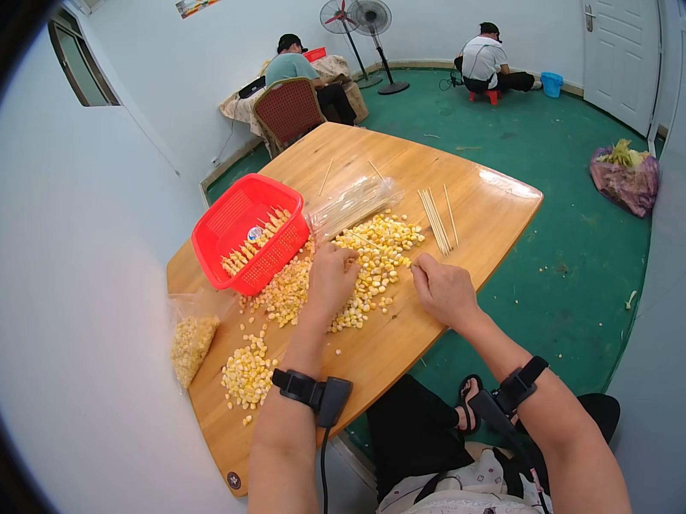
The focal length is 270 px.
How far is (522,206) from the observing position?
0.376 m

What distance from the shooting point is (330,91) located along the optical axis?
5.976 feet

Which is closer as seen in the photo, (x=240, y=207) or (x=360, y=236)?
(x=360, y=236)

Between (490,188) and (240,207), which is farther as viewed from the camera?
(240,207)

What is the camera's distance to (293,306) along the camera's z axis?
43.4 cm

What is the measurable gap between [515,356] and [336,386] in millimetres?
218

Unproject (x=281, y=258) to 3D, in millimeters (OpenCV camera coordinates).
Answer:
(-115, 3, 490)

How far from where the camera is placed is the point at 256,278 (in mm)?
469

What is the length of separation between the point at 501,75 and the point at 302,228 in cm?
252.0

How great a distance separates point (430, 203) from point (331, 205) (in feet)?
0.638

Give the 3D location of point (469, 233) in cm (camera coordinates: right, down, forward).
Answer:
(20.4, -3.8, 39.1)

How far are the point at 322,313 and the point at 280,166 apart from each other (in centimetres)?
60.7

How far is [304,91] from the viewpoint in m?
1.411

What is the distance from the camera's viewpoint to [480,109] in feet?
6.089

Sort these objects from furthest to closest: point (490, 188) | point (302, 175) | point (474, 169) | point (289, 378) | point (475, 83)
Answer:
1. point (475, 83)
2. point (302, 175)
3. point (474, 169)
4. point (490, 188)
5. point (289, 378)

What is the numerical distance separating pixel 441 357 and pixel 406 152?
80.0 cm

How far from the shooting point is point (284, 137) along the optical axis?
5.677 ft

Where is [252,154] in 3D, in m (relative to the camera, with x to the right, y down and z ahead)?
(-1.148, -1.265, 2.977)

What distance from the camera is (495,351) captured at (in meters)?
0.250

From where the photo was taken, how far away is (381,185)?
50.4 cm

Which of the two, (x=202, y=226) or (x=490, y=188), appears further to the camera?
(x=202, y=226)

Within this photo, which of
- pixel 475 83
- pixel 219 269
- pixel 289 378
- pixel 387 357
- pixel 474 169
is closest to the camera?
pixel 289 378

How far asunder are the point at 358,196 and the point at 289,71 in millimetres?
1629
